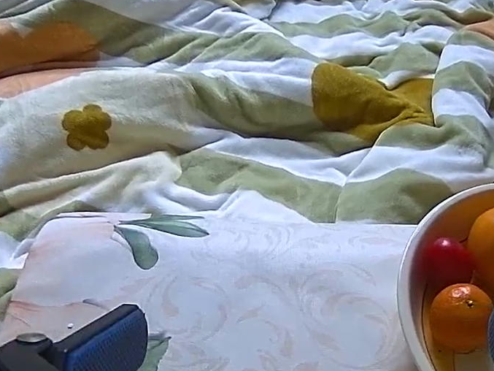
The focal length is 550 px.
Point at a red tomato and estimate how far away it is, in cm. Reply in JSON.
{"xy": [445, 260], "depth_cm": 29.8}
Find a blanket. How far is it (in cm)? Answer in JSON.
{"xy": [19, 78], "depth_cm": 68.0}
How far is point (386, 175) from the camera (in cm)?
57.2
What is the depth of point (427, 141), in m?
0.616
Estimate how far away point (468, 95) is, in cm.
70.3
